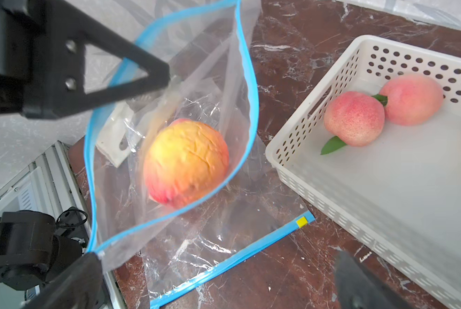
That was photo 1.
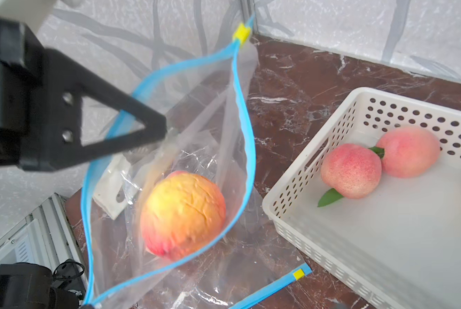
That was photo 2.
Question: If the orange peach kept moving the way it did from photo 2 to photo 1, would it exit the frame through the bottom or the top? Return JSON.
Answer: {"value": "the top"}

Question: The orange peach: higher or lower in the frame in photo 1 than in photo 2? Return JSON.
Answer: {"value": "higher"}

